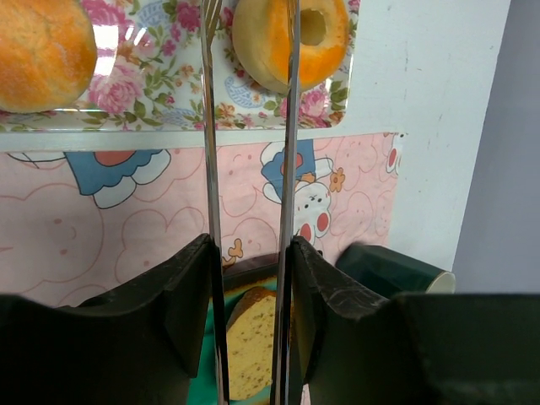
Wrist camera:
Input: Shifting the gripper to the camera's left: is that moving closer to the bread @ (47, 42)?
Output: yes
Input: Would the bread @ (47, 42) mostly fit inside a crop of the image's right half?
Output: no
